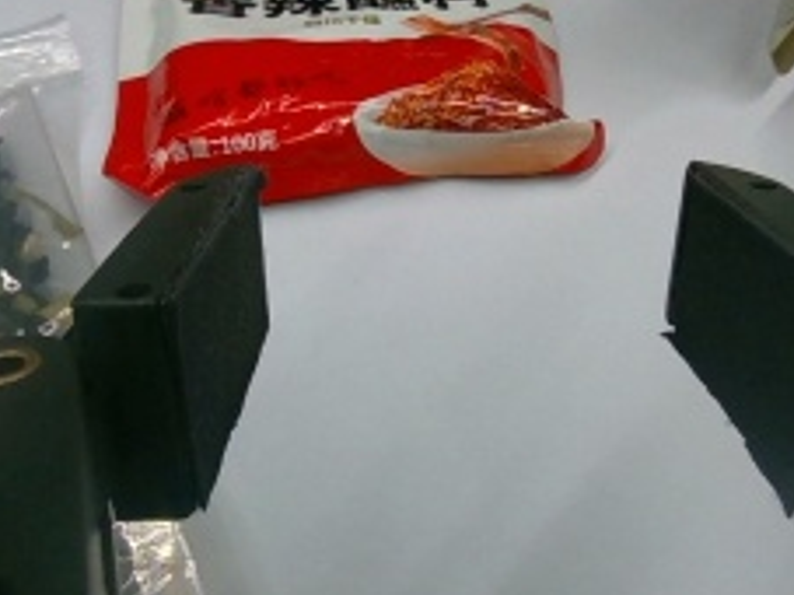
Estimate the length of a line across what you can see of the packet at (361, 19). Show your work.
True size ≈ 15.4 cm
Edges: (124, 19), (550, 19)
Size in pixels = 550 - 124 = 426 px
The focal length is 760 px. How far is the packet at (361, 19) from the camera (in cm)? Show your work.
Distance from the camera = focal length * true size / size in pixels = 760 * 15.4 / 426 = 27.5 cm
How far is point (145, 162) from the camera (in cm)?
21.9
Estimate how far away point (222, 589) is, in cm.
16.1
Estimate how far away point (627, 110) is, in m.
0.257
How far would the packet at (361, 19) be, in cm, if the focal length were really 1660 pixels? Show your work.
Distance from the camera = focal length * true size / size in pixels = 1660 * 15.4 / 426 = 60.0 cm
